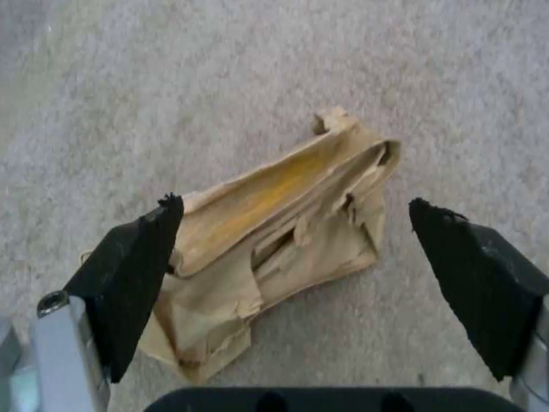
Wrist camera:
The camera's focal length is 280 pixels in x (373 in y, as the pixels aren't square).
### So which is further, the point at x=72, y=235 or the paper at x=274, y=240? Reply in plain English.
That's the point at x=72, y=235.

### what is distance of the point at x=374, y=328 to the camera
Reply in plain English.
Estimated at 167 millimeters.

